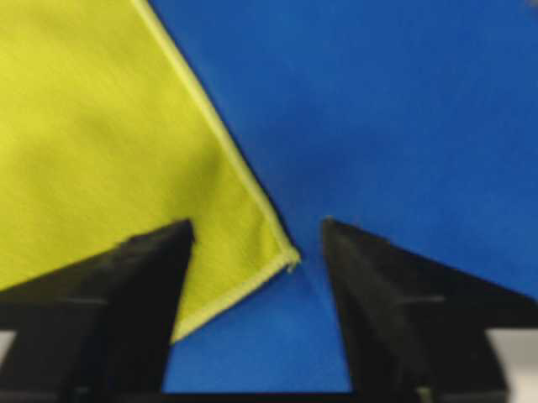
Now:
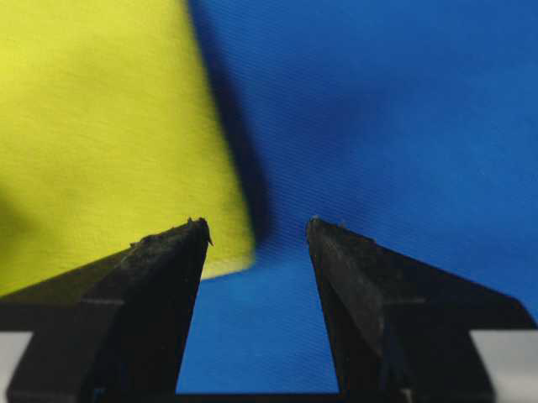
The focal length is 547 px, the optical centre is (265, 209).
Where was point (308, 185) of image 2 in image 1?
hidden
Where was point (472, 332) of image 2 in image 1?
on the gripper
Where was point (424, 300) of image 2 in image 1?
on the gripper
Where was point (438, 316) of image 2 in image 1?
on the gripper
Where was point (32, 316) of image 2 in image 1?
on the gripper
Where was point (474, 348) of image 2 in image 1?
on the gripper
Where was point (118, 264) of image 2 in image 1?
on the gripper
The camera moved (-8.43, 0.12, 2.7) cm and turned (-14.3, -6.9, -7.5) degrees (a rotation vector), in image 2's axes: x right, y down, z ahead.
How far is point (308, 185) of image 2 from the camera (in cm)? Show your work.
In image 1: hidden, so can't triangulate
Estimated depth ≈ 21.9 cm
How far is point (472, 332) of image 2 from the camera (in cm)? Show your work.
In image 1: it moves with the camera, so can't triangulate
Estimated depth ≈ 8.0 cm
